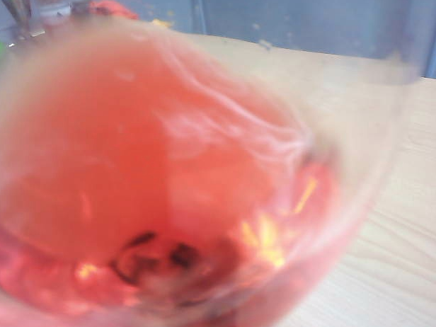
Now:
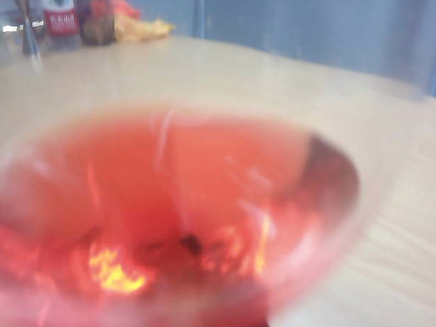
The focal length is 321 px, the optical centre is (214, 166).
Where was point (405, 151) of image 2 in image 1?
[395, 142]
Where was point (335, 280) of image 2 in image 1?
[328, 276]
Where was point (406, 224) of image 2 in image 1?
[391, 217]
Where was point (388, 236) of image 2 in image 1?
[375, 231]
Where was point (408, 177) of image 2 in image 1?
[396, 170]
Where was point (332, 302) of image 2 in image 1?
[325, 296]
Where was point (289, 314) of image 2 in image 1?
[290, 310]
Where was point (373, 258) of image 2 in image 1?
[361, 253]
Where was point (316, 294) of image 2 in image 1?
[313, 290]
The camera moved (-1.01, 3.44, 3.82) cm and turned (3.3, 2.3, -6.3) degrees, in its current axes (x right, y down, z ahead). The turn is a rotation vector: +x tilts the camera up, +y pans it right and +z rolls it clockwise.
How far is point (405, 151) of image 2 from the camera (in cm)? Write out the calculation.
In image 1: (395, 142)
Lens distortion: small
Without the rotation = (395, 142) rotated by (-3.3, -2.3, 6.3) degrees = (379, 180)
Disparity in y = 180 − 151 = 29 px
Pixels from centre = 180 − 166 = 14 px
Depth = (focal length × move down − pixels from centre × move ahead) ÷ disparity = (321 × 3.44 − 14 × 3.82) ÷ 29 = (1104.24 − 53.48) ÷ 29 = 1050.76 ÷ 29 = 36.2 cm
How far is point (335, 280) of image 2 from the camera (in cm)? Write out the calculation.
In image 1: (328, 276)
Lens distortion: small
Without the rotation = (328, 276) rotated by (-3.3, -2.3, 6.3) degrees = (302, 307)
Disparity in x = 302 − 335 = -33 px
Pixels from centre = 302 − 214 = 88 px
Depth = (focal length × move right − pixels from centre × move ahead) ÷ disparity = (321 × (-1.01) − 88 × 3.82) ÷ (-33) = (-324.21 − 336.16) ÷ (-33) = -660.37 ÷ (-33) = 20.0 cm
